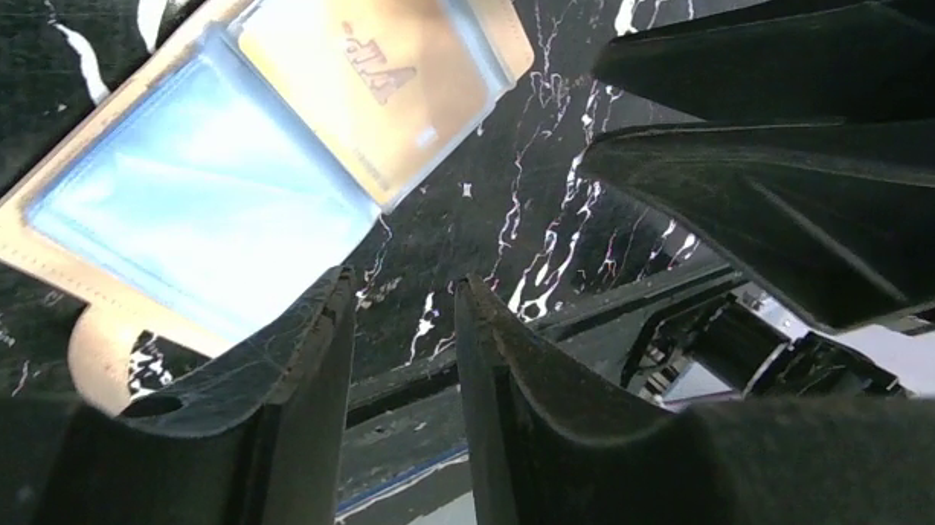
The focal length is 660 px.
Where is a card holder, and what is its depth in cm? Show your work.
Pixel: (206, 202)
Edge pixels: (130, 286), (300, 119)
Apparent span = sqrt((300 - 130)**2 + (286 - 119)**2) = 238 px
True span ~ 7.2 cm
Distance = focal length * true span / apparent span = 660 * 7.2 / 238 = 20.0 cm
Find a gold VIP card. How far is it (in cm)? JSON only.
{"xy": [363, 41], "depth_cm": 19.5}
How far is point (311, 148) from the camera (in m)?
0.205
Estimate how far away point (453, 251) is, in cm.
29.4
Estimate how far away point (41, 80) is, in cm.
15.4
